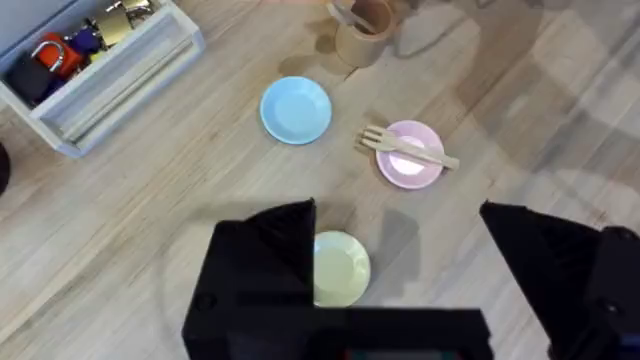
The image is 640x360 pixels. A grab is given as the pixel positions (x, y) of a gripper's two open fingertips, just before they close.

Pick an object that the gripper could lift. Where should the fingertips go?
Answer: [[385, 123], [432, 186]]

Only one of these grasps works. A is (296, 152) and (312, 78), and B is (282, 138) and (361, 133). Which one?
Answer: A

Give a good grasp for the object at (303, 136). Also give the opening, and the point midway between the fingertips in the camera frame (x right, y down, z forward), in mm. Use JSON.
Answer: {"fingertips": [[255, 106], [334, 118]], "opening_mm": 90, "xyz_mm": [-24, -81, 414]}

